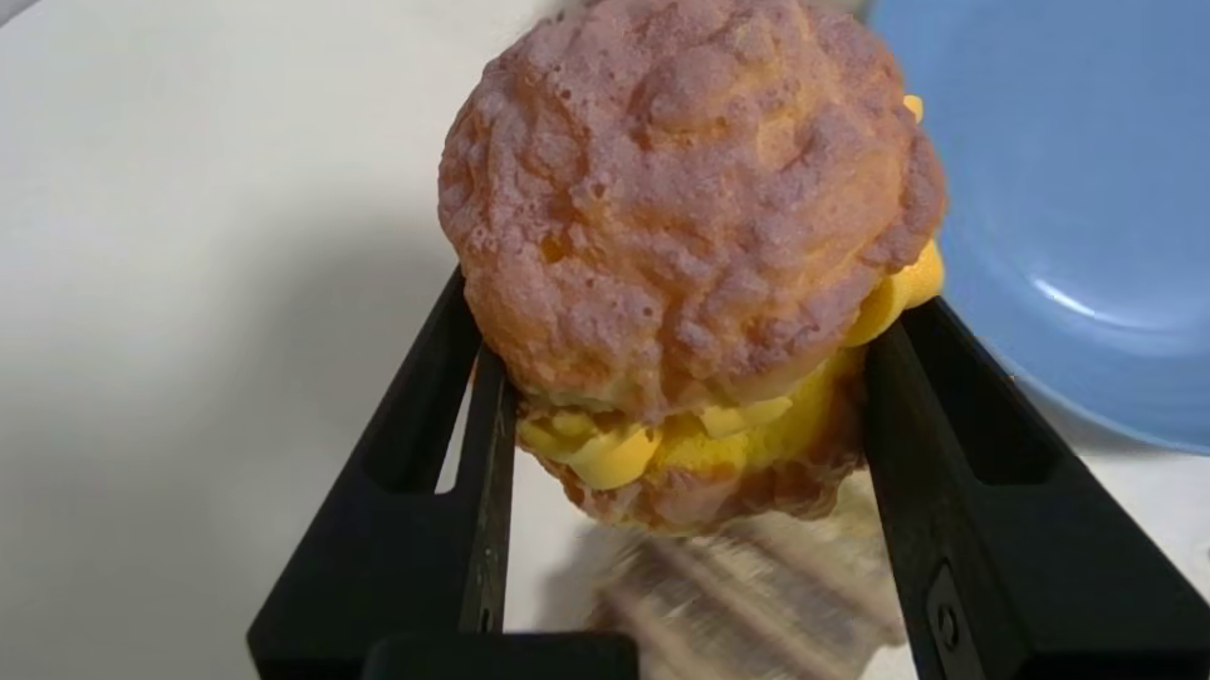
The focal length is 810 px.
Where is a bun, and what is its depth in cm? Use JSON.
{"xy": [687, 202], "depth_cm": 9.1}
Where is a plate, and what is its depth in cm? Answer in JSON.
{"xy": [1165, 140], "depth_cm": 26.7}
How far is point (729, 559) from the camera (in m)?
0.192
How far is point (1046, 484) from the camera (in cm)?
8.3
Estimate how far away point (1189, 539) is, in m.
0.238
